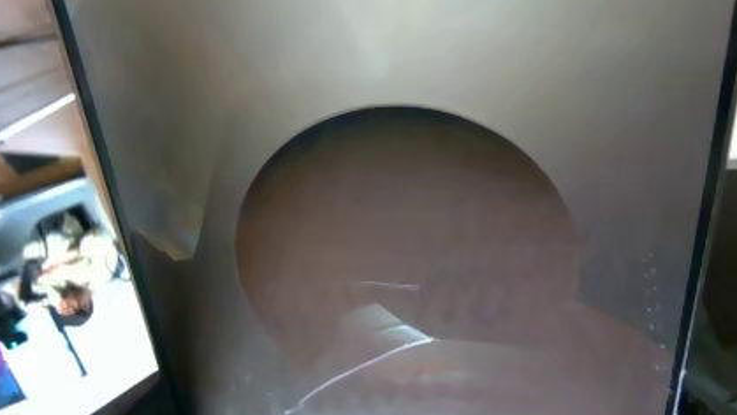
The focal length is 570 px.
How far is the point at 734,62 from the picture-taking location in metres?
0.063

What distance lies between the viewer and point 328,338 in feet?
0.289

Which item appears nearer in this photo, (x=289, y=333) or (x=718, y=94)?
(x=718, y=94)

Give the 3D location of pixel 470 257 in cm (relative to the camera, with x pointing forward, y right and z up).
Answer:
(8.0, 1.5, -0.7)

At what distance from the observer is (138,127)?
0.259ft

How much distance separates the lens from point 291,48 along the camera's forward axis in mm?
73

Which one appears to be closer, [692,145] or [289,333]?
[692,145]

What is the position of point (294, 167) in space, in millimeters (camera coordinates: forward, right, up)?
(79, -10, 5)

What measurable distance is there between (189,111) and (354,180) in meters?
0.023

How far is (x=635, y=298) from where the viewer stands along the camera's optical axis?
0.257 feet

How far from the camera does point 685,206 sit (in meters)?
0.071

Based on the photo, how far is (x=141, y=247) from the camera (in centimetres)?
8.6

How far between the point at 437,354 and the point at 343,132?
3.6 cm

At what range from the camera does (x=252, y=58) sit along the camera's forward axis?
0.242 ft

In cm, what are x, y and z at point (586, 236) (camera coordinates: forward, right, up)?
(7.7, 3.0, -0.4)

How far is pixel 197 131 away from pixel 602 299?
61mm

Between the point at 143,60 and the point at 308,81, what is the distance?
21 mm

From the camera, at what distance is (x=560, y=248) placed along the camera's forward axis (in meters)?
0.078

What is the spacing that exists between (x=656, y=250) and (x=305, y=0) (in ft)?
0.186

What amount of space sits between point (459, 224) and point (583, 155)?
19 millimetres
